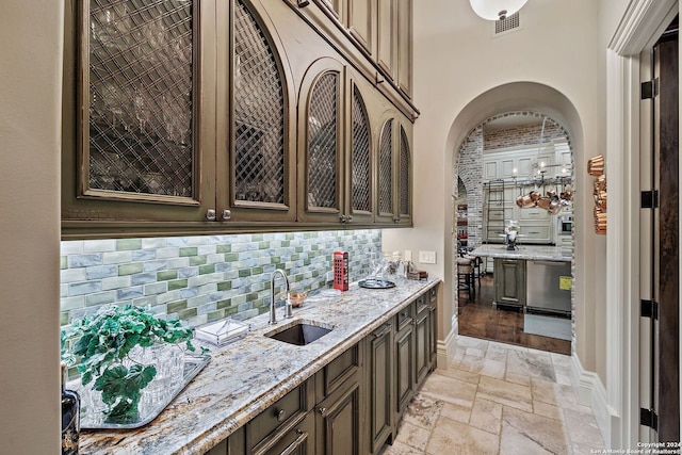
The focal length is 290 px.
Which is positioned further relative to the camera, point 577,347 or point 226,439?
point 577,347

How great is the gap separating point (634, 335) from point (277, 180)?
2311 mm

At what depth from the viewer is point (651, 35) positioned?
5.40 ft

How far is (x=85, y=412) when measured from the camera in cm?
82

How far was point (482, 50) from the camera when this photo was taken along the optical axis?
9.32ft

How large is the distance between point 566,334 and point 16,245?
5362 millimetres

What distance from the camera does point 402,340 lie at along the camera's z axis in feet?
6.91

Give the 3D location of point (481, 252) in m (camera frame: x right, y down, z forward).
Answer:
(2.88, 0.50, 5.88)

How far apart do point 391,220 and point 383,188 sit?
1.04 feet

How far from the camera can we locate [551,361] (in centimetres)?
325

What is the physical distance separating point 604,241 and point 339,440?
93.4 inches

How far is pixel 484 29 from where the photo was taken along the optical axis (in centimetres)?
284

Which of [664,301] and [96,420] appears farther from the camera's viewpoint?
[664,301]

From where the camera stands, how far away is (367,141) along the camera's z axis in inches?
86.6

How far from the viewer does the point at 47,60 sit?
48cm

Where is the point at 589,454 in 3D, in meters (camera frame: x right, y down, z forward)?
(1.70, 1.55, 1.95)

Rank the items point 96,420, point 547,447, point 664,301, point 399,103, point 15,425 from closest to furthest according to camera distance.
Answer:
point 15,425 → point 96,420 → point 664,301 → point 547,447 → point 399,103

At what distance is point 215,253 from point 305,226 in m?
0.49

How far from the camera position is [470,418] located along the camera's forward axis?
230 centimetres

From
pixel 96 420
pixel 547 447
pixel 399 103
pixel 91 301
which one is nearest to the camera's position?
pixel 96 420

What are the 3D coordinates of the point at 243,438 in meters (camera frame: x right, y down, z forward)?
(-0.30, 0.66, 0.89)

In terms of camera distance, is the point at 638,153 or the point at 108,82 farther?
the point at 638,153

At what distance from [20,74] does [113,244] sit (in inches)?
32.8
